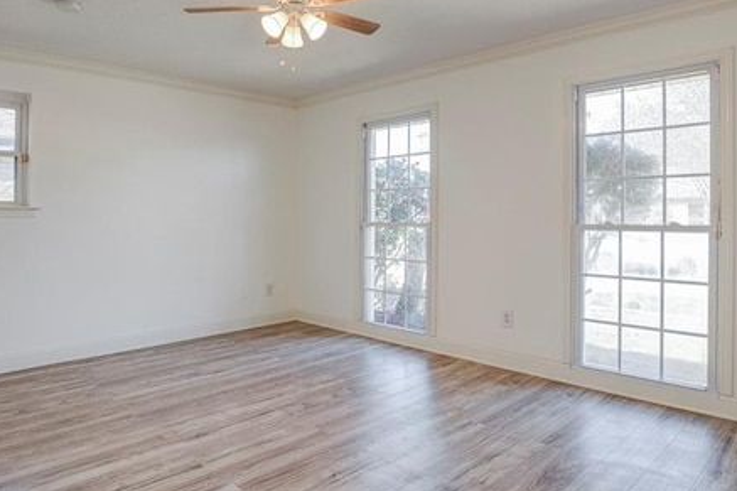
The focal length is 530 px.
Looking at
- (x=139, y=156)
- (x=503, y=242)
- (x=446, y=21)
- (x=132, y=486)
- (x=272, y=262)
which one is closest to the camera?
(x=132, y=486)

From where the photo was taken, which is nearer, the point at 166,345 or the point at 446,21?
the point at 446,21

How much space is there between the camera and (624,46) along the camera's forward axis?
11.1ft

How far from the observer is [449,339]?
456 centimetres

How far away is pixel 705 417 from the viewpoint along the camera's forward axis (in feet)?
10.2

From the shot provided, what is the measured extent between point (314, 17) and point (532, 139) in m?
1.92

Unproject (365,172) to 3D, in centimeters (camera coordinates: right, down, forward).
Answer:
(-3, -73, 530)

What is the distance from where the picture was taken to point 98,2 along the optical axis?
3195mm

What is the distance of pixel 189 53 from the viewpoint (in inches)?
165

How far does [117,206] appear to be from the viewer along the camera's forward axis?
4.77 metres

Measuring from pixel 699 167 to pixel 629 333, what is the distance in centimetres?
115

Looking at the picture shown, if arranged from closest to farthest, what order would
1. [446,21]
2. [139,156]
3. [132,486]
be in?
1. [132,486]
2. [446,21]
3. [139,156]

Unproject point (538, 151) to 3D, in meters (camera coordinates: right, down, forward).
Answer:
(1.27, -0.70, 3.85)

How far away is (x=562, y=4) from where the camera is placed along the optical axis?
311 centimetres

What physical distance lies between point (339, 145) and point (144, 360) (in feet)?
8.76

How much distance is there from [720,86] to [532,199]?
139cm

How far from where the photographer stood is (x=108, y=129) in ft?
15.3

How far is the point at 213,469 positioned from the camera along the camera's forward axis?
263 centimetres

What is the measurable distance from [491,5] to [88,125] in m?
3.45

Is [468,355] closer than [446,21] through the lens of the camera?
No

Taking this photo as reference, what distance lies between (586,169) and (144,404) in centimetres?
334

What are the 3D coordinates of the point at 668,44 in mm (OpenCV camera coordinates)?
(1891, -1263, 3180)

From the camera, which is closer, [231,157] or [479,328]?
[479,328]
